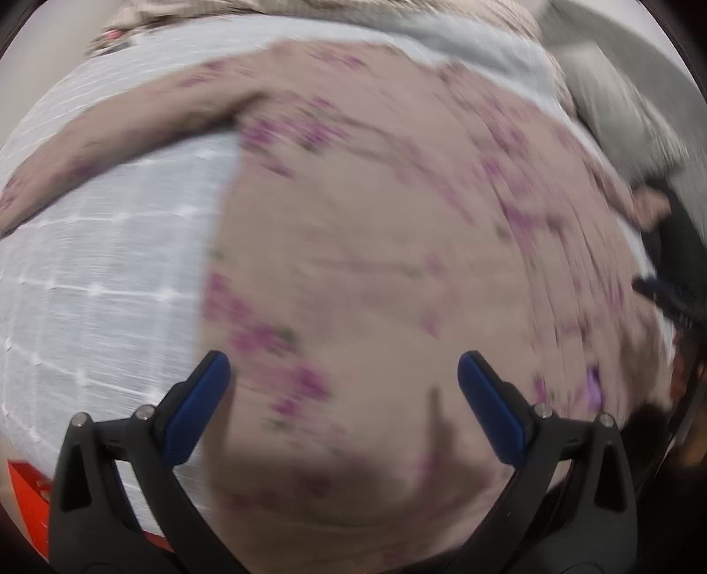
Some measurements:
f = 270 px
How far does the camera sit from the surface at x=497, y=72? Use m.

0.528

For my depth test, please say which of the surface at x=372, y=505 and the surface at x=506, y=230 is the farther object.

surface at x=506, y=230

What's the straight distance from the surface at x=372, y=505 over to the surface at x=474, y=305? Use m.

0.132

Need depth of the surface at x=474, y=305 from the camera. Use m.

0.158

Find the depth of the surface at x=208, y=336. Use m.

0.126

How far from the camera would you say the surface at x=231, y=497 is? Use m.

0.090

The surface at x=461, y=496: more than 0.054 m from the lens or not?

Yep.

